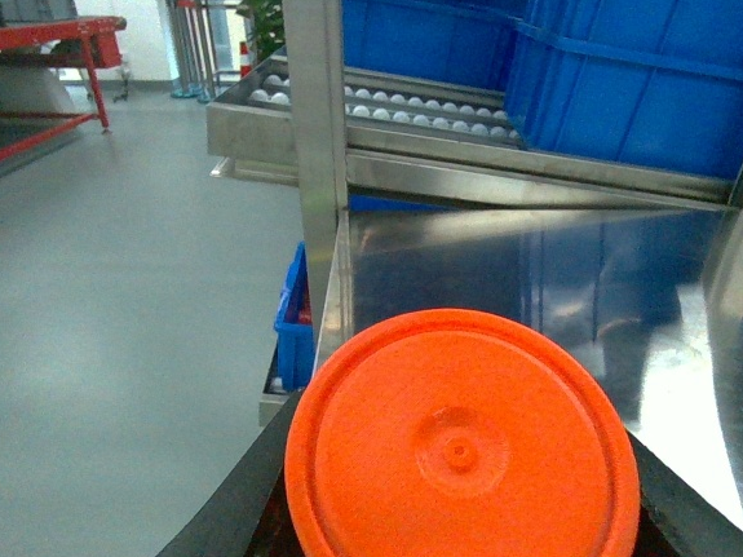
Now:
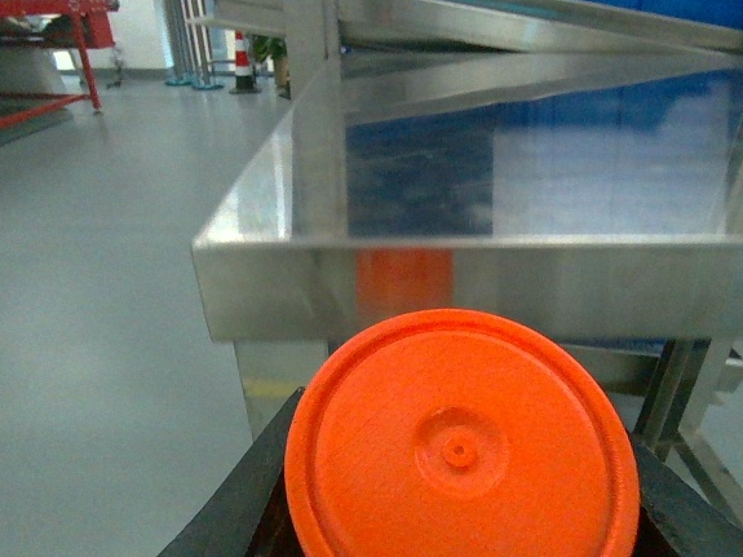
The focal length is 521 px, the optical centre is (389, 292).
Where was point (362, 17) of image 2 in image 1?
[369, 180]
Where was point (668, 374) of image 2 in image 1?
hidden
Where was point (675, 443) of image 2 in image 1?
hidden
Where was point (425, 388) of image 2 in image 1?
moved
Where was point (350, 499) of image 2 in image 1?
moved
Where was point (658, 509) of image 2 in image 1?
on the gripper
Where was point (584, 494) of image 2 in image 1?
on the gripper
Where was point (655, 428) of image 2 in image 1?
hidden
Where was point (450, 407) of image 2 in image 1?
moved
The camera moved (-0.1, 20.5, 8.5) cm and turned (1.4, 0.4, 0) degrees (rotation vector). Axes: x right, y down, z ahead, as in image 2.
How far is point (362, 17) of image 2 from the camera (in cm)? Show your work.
Same point in image 1: (369, 180)
Lens distortion: small
With the camera's turn undone = (369, 180) rotated by (-1.4, -0.4, 0) degrees = (365, 193)
Parallax in y = 193 − 17 = 176 px
Pixels from centre = 193 − 292 = -99 px
Depth = (focal length × move down − pixels from centre × move ahead) ÷ parallax = (521 × 20.5 − (-99) × 8.5) ÷ 176 = (10680.5 − (-841.5)) ÷ 176 = 11522 ÷ 176 = 65.5 cm
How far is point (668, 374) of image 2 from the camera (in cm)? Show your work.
Same point in image 1: hidden, so can't triangulate
Depth ≈ 93.7 cm
